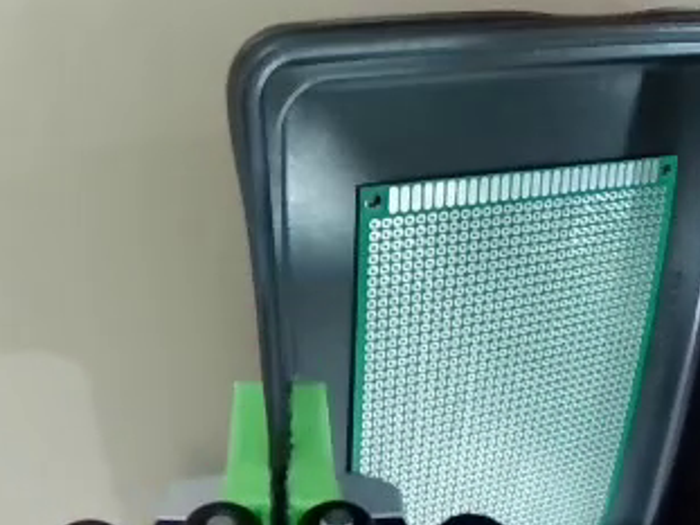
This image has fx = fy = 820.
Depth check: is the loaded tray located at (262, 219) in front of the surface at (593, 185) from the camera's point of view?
yes
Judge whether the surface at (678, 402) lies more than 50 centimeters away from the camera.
no
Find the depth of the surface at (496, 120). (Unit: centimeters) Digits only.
15.1
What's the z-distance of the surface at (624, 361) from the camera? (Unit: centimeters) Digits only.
18.7
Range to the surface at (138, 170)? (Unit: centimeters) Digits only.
16.1
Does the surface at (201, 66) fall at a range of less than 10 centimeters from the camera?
no
